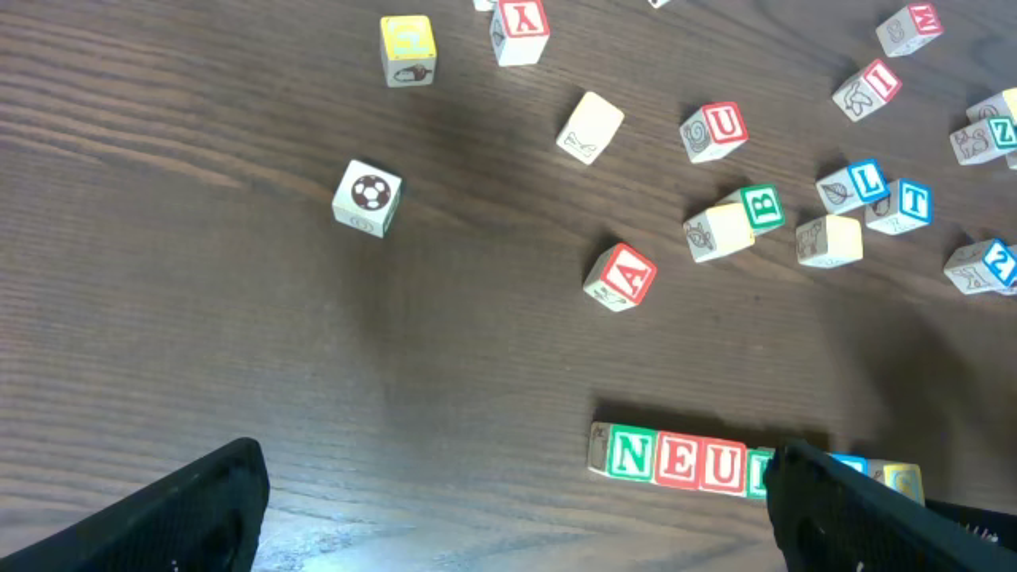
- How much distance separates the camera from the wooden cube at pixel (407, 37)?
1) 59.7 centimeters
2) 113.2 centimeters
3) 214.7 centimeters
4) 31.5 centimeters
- 4) 31.5 centimeters
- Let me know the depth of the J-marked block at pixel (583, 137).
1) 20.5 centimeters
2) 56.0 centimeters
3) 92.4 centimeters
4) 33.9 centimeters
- 4) 33.9 centimeters
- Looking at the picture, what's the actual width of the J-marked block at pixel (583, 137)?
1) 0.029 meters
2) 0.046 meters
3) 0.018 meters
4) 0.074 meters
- 1) 0.029 meters
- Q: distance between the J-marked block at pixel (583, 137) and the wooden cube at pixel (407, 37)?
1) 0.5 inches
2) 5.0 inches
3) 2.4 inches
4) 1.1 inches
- 2) 5.0 inches
